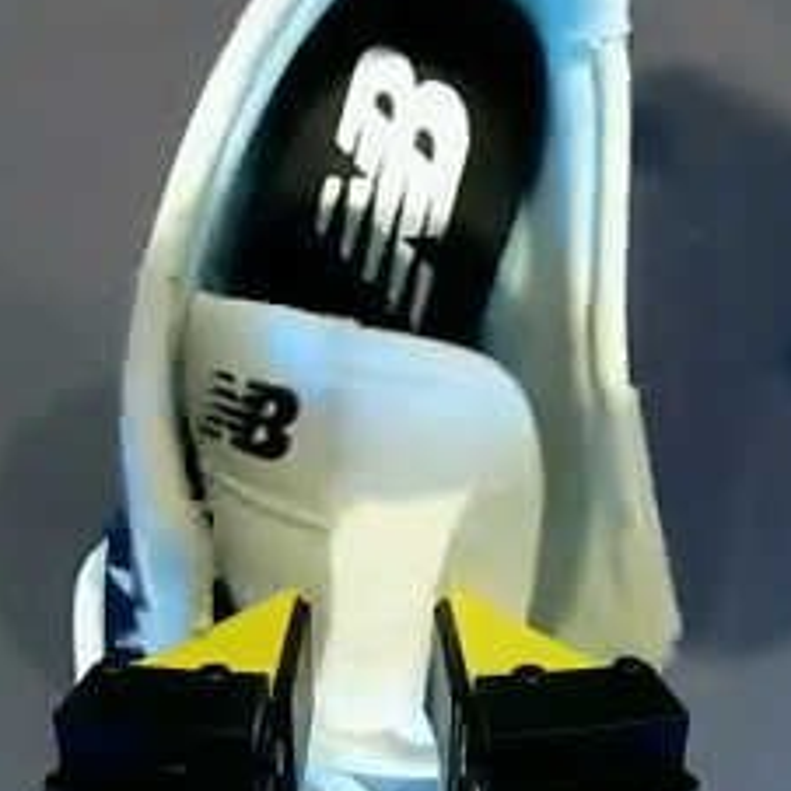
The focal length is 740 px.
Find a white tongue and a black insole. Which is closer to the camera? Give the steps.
White tongue: at (369, 453), depth ≈ 10.3 cm
Black insole: at (400, 138), depth ≈ 15.8 cm
Comparison: 10.3 < 15.8
Closer to the camera: white tongue
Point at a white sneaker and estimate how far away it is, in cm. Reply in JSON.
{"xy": [376, 365], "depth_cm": 10.2}
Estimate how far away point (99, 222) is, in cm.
19.0
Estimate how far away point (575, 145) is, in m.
0.114
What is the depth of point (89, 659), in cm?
17.7
